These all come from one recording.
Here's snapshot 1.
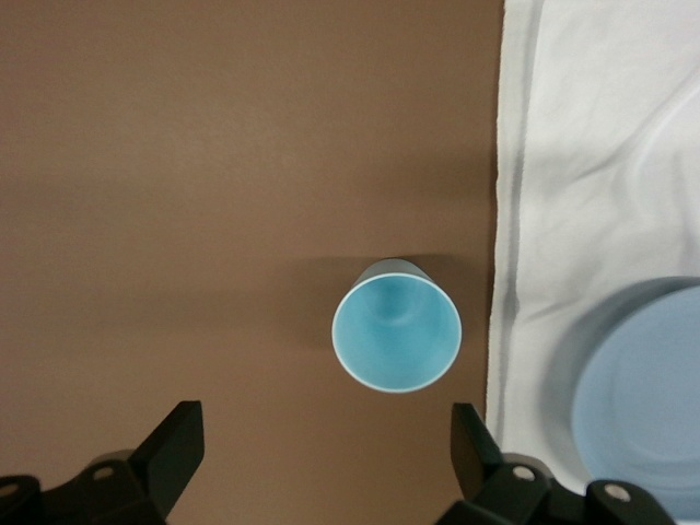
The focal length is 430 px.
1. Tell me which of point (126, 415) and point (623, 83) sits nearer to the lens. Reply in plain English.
Measured from the camera, the closer of point (126, 415) and point (623, 83) is point (623, 83).
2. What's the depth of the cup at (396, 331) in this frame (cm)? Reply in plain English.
The cup at (396, 331) is at a depth of 32.6 cm.
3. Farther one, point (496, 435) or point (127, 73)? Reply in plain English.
For point (496, 435) versus point (127, 73), the deeper object is point (496, 435).
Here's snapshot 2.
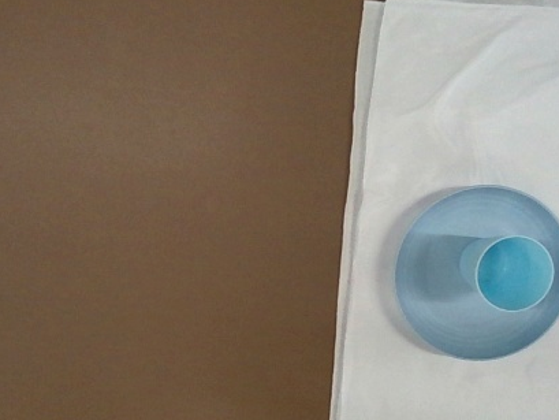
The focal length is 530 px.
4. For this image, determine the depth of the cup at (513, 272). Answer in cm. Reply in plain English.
Measured from the camera, the cup at (513, 272) is 56.9 cm away.
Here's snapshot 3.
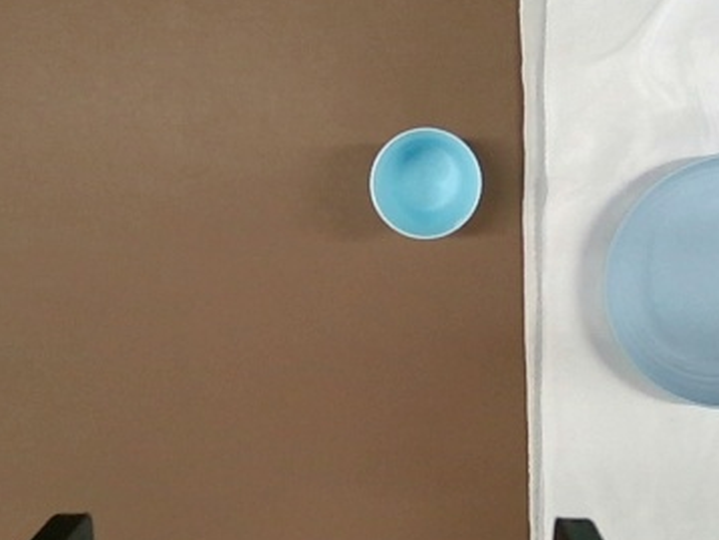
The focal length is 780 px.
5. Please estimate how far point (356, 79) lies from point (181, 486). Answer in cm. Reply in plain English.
A straight line from point (356, 79) to point (181, 486) would be 36.8 cm long.
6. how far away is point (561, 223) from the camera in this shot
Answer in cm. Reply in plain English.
The scene depth at point (561, 223) is 61.0 cm.
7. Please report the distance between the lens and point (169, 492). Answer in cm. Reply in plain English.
In camera coordinates, point (169, 492) has a depth of 66.3 cm.
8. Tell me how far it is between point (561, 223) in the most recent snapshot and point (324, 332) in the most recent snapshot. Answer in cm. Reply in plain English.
Measured point to point, point (561, 223) in the most recent snapshot and point (324, 332) in the most recent snapshot are 20.8 cm apart.
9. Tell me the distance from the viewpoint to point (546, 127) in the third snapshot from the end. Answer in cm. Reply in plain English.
The depth of point (546, 127) in the third snapshot from the end is 29.5 cm.
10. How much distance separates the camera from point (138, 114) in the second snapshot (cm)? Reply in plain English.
Measured from the camera, point (138, 114) in the second snapshot is 61.0 cm away.
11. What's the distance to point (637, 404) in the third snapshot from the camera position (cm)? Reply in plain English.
Along the camera's viewing axis, point (637, 404) in the third snapshot is 62.1 cm out.
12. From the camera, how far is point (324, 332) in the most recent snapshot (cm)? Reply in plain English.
The camera sees point (324, 332) in the most recent snapshot at a depth of 63.6 cm.
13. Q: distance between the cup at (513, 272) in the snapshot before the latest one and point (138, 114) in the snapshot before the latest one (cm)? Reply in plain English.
A string stretched from the cup at (513, 272) in the snapshot before the latest one to point (138, 114) in the snapshot before the latest one would measure 44.8 cm.
